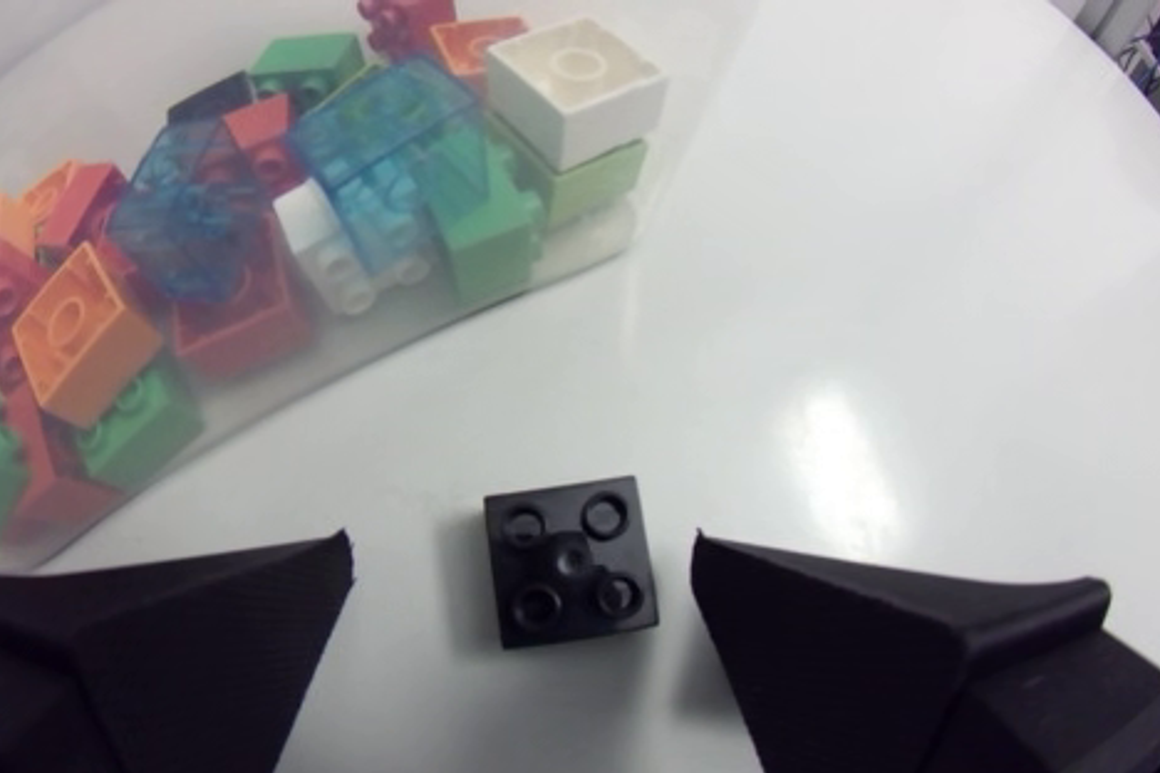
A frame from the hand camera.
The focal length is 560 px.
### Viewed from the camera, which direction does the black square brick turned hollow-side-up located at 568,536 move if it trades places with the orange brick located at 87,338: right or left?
left

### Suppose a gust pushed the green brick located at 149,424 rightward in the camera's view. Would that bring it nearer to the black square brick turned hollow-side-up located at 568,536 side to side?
yes

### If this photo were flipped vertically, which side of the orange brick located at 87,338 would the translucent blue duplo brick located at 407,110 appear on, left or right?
right

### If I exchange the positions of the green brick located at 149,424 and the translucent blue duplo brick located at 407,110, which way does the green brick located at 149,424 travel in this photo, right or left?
right

